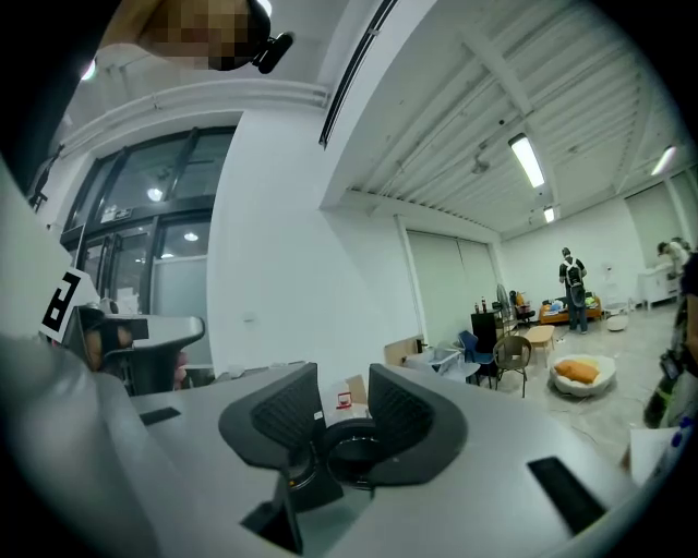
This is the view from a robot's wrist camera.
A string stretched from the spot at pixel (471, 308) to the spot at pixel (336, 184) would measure 3.2 m.
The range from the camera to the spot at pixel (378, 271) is 1.9 m.
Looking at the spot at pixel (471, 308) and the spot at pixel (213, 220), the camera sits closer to the spot at pixel (213, 220).
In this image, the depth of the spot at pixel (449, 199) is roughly 2.2 m.
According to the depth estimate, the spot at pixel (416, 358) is 1.7 m from the camera.
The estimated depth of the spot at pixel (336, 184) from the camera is 1.4 m.
